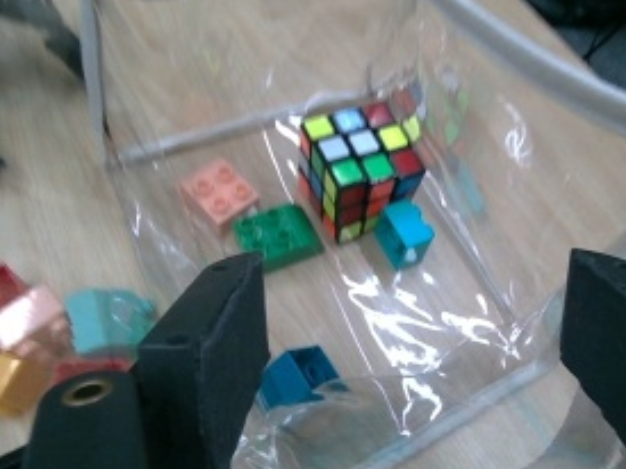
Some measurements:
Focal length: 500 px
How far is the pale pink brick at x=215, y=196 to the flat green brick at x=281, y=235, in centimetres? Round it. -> 5 cm or so.
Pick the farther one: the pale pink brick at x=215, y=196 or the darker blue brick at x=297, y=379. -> The pale pink brick is more distant.
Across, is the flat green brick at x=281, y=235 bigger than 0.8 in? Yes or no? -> yes
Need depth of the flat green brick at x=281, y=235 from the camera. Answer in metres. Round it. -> Roughly 0.29 m.
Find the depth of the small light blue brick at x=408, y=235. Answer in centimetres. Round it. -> Around 29 cm.
